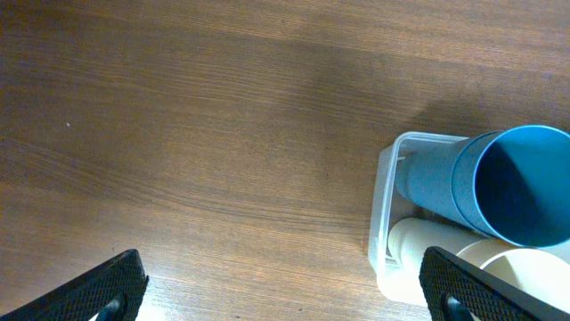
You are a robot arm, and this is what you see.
left or right from the fingertips to the blue cup at (x=490, y=179) = Right.
fingers to the blue cup at (x=490, y=179) forward along the gripper's pointing direction = 7.4 in.
